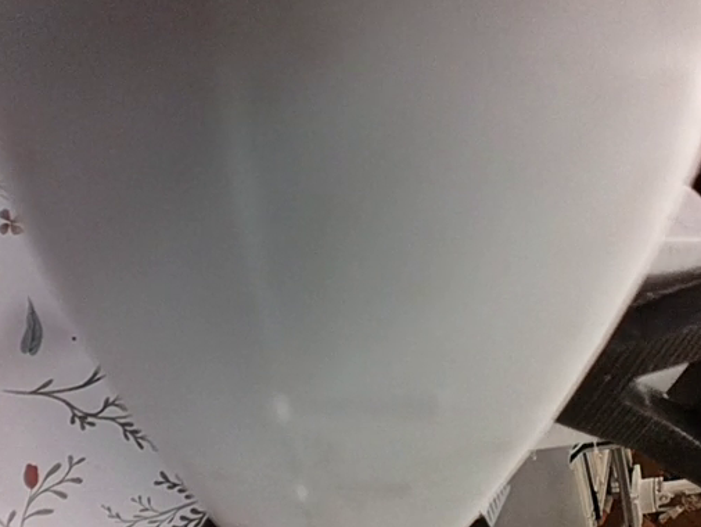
Q: Please identify which of point 657,434 and point 40,394 is nearest the camera.
A: point 657,434
Q: Please identify which of point 75,358 and point 32,472 is nearest the camera.
A: point 32,472
Q: Please identify which of point 693,287 and point 0,329 is nearest the camera.
A: point 693,287
Q: distance camera point 89,511
Measure in centimetres. Just the number.
A: 18.2
